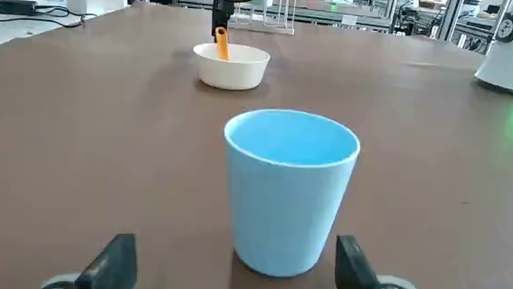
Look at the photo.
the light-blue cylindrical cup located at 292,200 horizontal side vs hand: right
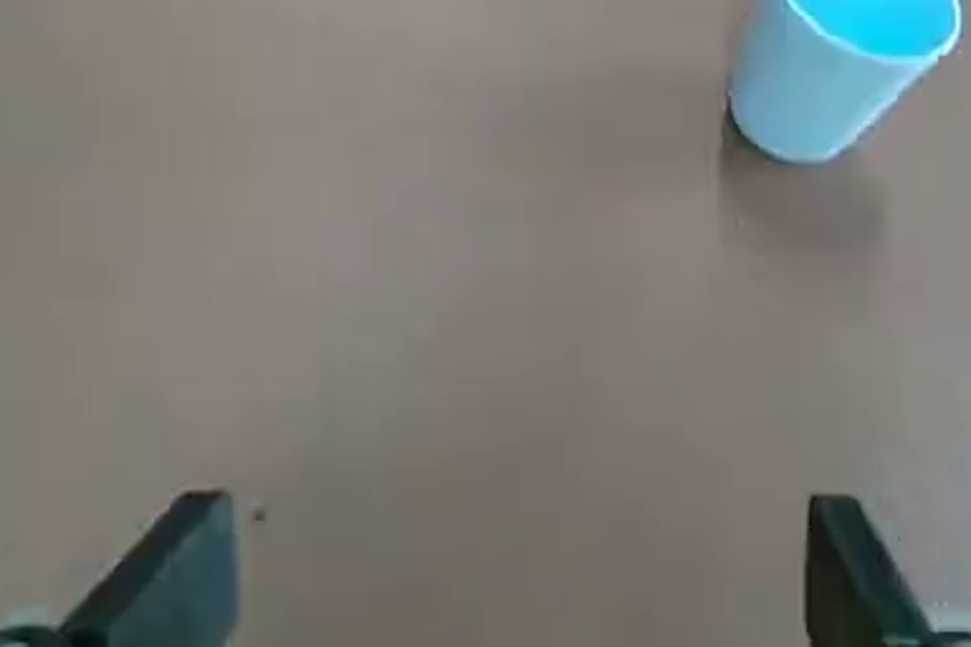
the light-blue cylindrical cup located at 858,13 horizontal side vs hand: right
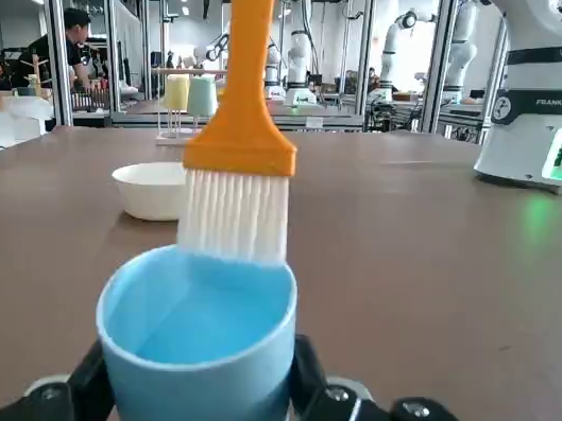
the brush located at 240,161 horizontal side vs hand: right
